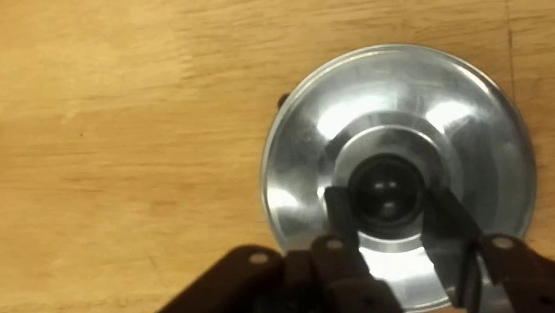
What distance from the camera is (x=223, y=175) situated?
0.207 metres

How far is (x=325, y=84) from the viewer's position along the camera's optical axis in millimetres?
178

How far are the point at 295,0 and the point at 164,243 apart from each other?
11.1cm

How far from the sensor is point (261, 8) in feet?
0.651

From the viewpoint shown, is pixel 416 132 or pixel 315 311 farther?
pixel 416 132

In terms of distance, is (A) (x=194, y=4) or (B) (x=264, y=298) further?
(A) (x=194, y=4)

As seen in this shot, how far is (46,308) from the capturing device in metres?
0.234

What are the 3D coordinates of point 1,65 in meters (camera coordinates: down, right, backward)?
(-0.039, -0.120, -0.232)

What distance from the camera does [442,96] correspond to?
0.169 m

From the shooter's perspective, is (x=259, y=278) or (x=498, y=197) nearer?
(x=259, y=278)

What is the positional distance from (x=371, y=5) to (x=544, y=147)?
0.258 ft

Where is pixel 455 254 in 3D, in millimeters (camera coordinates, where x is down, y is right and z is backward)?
(28, 50, -142)

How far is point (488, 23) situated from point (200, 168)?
0.396ft

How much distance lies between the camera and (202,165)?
8.25 inches

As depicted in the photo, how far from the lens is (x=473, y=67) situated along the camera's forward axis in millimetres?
167

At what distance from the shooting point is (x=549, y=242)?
17.5cm

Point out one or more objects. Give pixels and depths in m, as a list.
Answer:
- black knob [386,185]: 0.165 m
